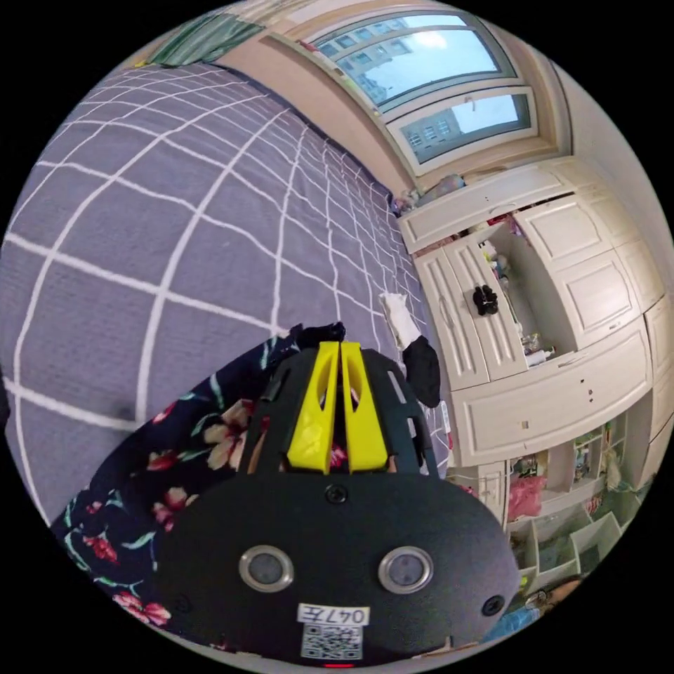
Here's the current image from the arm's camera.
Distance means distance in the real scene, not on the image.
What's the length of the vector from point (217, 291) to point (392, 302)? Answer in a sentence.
The direct distance between point (217, 291) and point (392, 302) works out to 0.648 metres.

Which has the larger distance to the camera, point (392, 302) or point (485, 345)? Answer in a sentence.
Of point (392, 302) and point (485, 345), the one sitting further away is point (485, 345).

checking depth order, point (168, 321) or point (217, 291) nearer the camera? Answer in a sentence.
Of the two, point (168, 321) and point (217, 291), the one nearest the camera is point (168, 321).

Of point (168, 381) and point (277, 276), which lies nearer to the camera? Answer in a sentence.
Looking at point (168, 381) and point (277, 276), the camera sits closer to point (168, 381).

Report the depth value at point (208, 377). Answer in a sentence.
Relative to the camera, point (208, 377) sits at a depth of 0.215 metres.

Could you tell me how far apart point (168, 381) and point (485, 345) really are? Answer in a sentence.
A string stretched from point (168, 381) to point (485, 345) would measure 1.342 metres.

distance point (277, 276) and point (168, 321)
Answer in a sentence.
A straight line from point (277, 276) to point (168, 321) would be 0.222 metres long.

